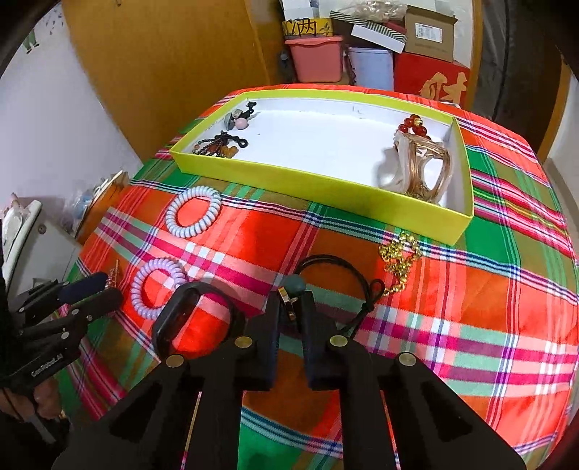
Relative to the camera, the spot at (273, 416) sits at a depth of 95 mm.
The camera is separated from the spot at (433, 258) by 126 mm.
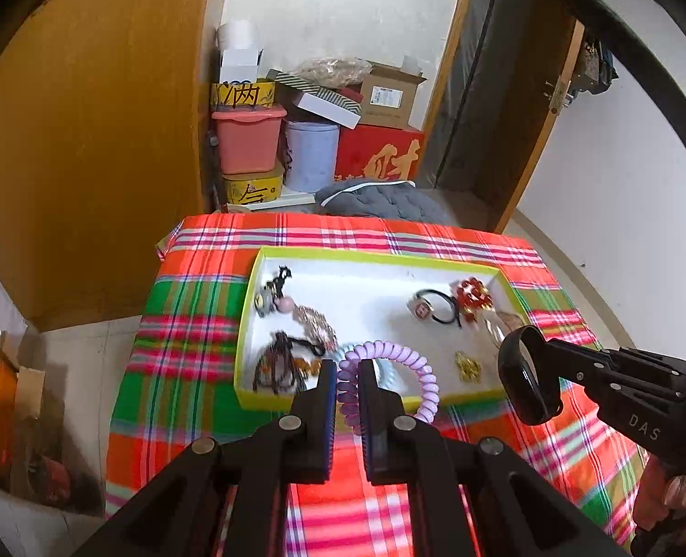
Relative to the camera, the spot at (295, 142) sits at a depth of 861 mm.
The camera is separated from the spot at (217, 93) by 638 mm.
